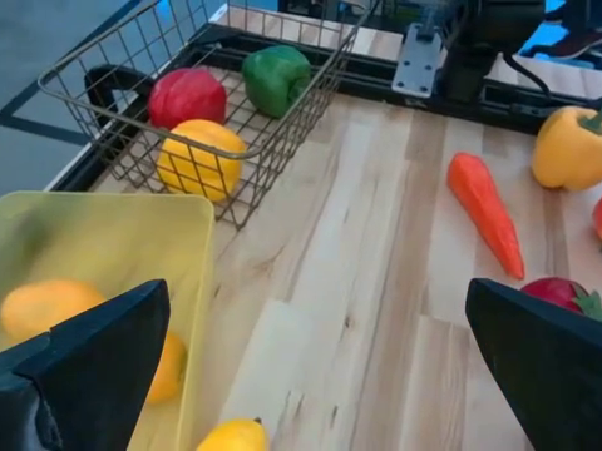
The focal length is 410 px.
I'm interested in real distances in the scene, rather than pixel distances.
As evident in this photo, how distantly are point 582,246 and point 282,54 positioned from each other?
1.248 ft

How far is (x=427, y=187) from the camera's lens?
1.502ft

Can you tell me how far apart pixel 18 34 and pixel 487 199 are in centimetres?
280.7

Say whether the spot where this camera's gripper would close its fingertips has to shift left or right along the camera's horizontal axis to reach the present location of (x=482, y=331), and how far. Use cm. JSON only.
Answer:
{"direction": "right", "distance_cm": 4.0}

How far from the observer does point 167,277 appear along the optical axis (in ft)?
1.208

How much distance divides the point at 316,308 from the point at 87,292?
189mm

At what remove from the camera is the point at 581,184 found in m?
0.438

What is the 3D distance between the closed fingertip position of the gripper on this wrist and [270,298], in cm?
25.8

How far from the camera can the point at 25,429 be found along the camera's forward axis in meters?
0.055

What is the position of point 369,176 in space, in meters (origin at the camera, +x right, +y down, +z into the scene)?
(0.076, -0.056, 0.465)

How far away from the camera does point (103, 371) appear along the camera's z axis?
0.241ft

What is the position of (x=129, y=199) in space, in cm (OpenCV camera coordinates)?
(-14.7, -2.2, 34.2)

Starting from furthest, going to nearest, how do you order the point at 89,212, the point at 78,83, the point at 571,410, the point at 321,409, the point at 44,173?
the point at 78,83, the point at 44,173, the point at 89,212, the point at 321,409, the point at 571,410

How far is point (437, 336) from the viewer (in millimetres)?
349

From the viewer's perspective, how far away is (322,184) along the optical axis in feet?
1.481

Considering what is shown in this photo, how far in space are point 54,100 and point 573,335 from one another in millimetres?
2265

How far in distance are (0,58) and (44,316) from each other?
2.503 metres

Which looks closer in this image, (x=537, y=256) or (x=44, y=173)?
(x=537, y=256)

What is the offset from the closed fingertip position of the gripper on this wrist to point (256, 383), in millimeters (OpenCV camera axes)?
(-40, 104, 206)

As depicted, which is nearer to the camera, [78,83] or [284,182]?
[284,182]

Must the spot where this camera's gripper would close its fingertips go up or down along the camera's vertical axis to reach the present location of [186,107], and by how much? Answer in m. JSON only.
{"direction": "up", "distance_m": 0.146}

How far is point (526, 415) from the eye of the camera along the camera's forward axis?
0.286ft

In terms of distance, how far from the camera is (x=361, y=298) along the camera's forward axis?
0.367m

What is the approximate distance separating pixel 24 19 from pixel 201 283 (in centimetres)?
293.3

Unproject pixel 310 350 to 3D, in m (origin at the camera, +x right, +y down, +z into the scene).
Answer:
(0.007, 0.103, 0.335)

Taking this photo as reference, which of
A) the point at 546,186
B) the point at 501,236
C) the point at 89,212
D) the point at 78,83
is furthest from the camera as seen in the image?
the point at 78,83

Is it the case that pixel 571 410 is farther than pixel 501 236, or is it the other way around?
pixel 501 236
